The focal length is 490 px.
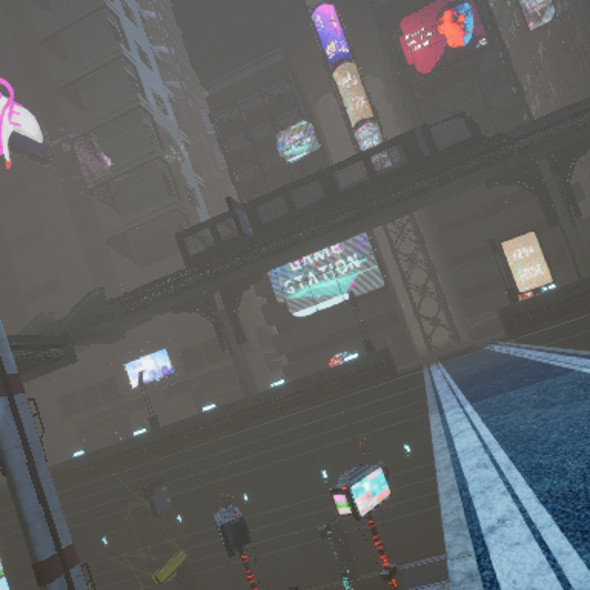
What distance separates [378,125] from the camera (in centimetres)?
4496

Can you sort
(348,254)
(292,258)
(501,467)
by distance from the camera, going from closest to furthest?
1. (501,467)
2. (292,258)
3. (348,254)

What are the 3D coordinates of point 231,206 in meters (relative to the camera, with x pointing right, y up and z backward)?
(-4.11, 5.63, -33.35)

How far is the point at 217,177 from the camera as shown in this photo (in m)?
79.4

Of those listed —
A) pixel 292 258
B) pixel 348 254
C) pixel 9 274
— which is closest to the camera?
pixel 292 258

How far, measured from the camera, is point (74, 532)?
37.3 m

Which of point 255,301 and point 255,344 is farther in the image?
point 255,301

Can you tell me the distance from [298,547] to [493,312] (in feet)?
81.4

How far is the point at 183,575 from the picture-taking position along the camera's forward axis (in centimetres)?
3380

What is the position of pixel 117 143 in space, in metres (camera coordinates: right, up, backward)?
(-19.41, 16.33, -57.17)

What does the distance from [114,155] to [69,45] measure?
13.8 m

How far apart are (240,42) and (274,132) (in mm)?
8802

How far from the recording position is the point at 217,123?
48.6 metres

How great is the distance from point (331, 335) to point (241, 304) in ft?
46.2

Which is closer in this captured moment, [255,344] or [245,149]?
[245,149]

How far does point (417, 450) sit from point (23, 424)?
23.1 m

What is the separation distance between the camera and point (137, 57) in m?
61.0

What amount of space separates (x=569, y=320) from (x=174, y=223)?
3995 centimetres

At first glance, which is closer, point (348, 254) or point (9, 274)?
point (348, 254)

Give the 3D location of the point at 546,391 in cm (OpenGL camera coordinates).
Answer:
(579, -223, -1089)

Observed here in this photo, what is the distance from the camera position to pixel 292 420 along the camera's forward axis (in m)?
33.8

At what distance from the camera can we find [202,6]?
50.0 meters

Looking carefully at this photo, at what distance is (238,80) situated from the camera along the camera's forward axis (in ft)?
164
